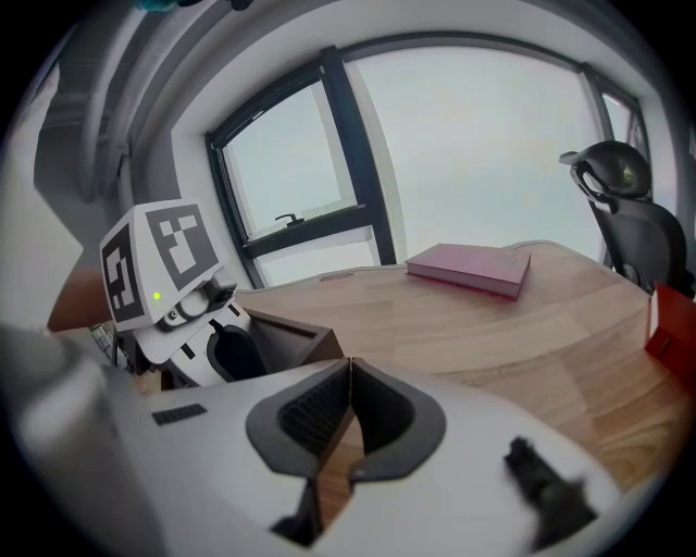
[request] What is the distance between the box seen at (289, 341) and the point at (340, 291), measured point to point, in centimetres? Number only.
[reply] 26.9
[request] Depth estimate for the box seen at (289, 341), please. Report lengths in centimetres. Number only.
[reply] 13.4
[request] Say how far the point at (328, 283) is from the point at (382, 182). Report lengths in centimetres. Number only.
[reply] 51.0
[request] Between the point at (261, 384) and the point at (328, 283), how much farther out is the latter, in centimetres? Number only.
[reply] 41.4
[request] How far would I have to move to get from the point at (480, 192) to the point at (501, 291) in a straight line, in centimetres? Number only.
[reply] 70.4
